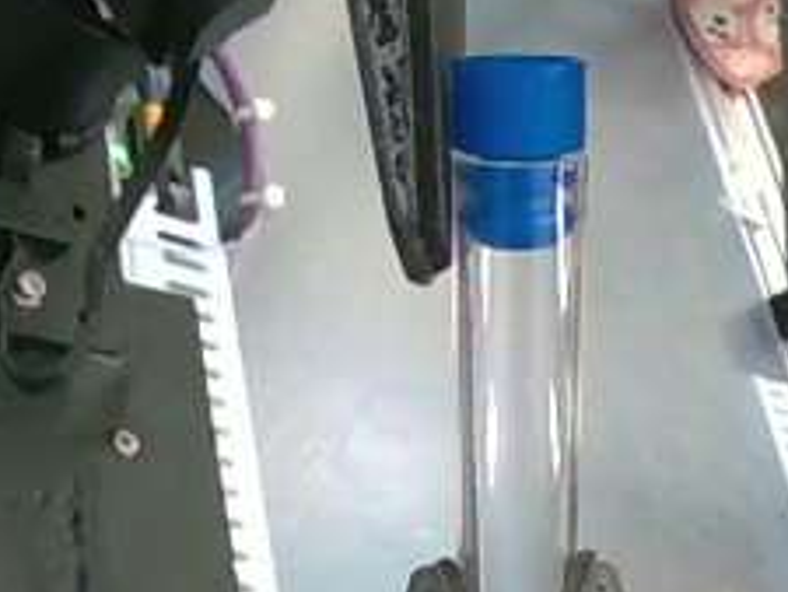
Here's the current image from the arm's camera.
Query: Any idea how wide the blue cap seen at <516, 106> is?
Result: The physical width of the blue cap seen at <516, 106> comes out to 12 mm.
